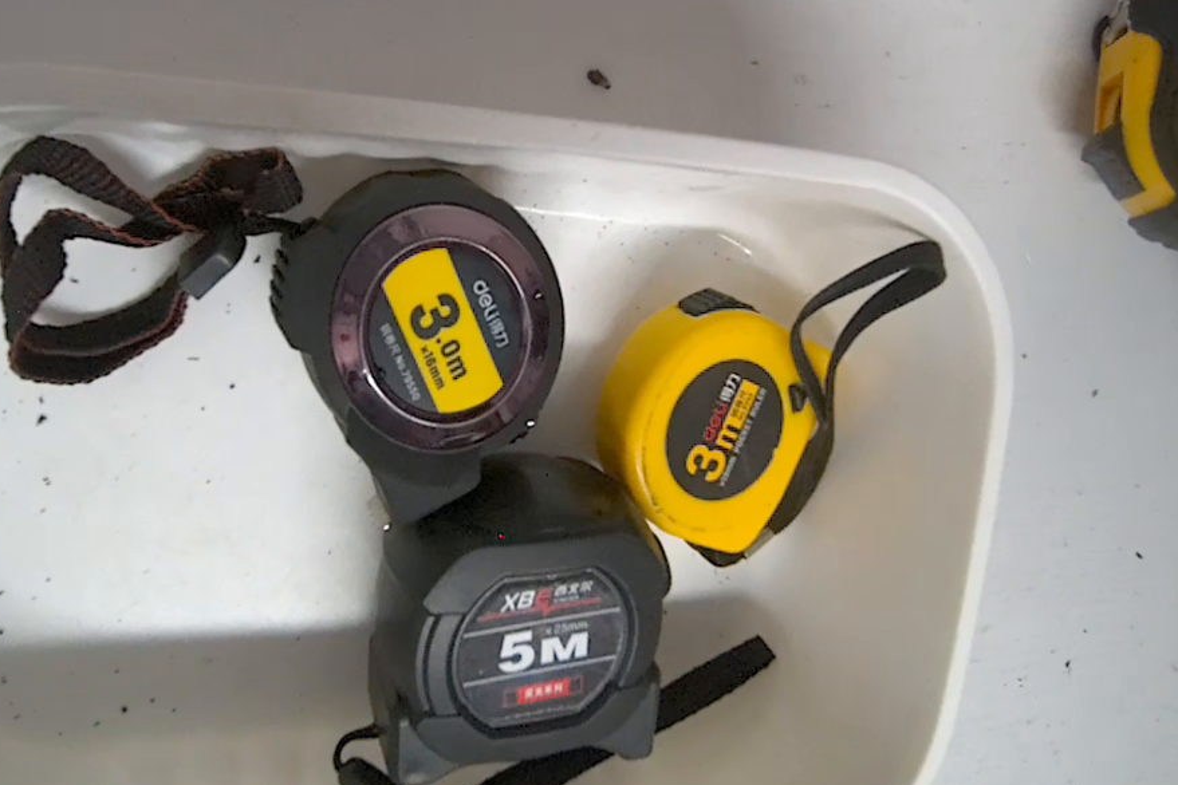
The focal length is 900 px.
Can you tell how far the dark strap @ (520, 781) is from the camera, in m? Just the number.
0.223
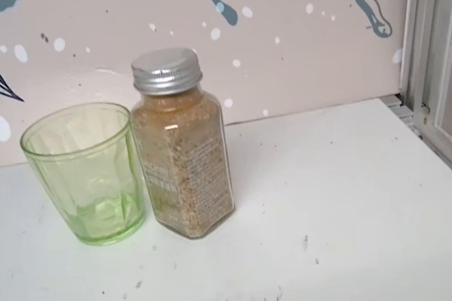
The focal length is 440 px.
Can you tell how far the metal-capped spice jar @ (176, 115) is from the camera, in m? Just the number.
0.272
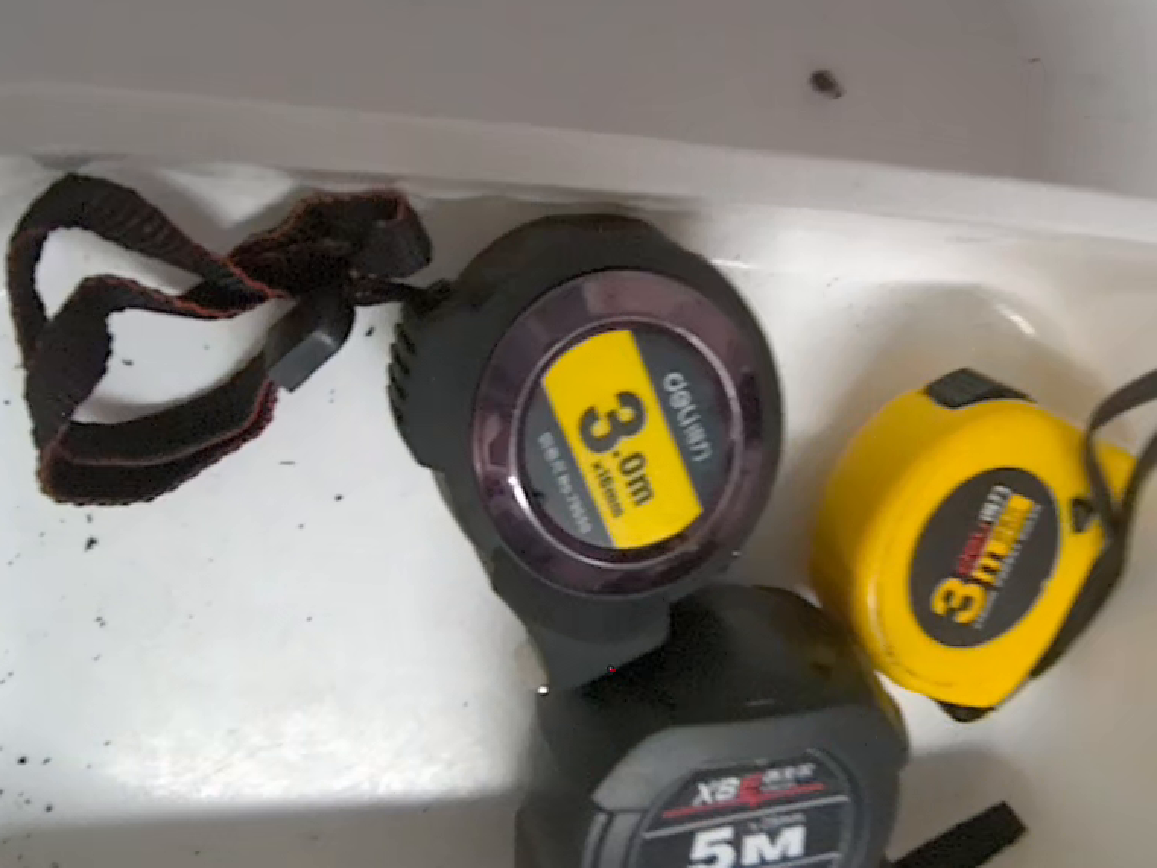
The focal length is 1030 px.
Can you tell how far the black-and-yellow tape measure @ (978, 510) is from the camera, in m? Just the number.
0.190
